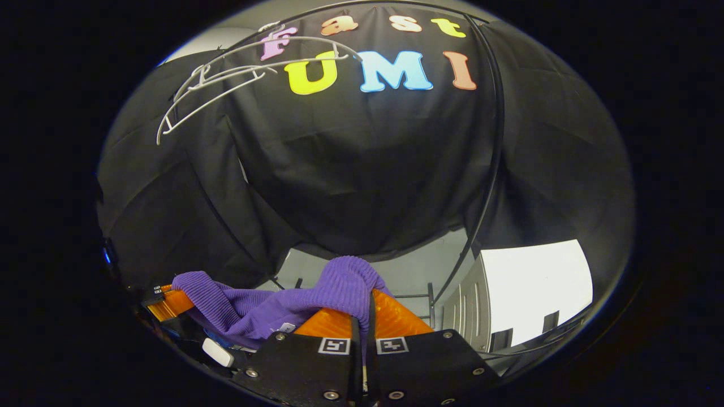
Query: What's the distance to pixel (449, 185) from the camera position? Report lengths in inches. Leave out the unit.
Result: 32.6
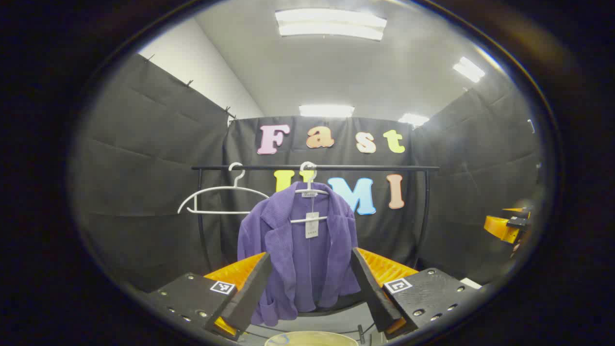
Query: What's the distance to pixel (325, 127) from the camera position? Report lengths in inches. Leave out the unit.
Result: 51.2
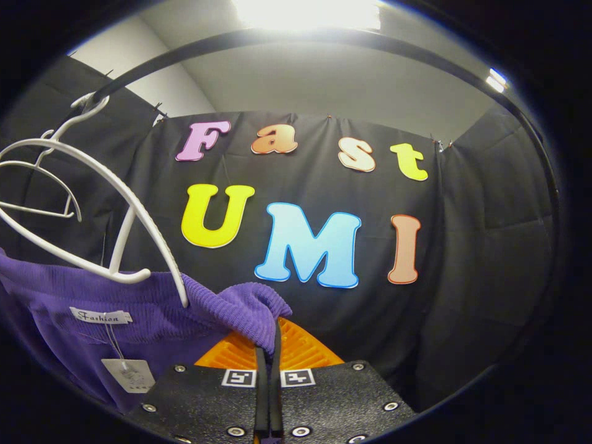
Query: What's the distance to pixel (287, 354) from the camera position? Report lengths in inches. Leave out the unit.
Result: 3.2
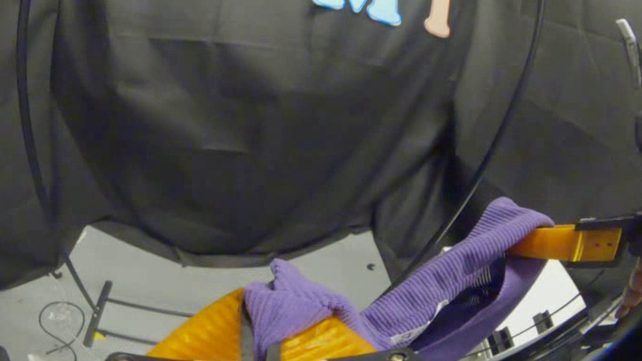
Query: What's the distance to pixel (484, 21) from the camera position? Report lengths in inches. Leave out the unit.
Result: 31.9
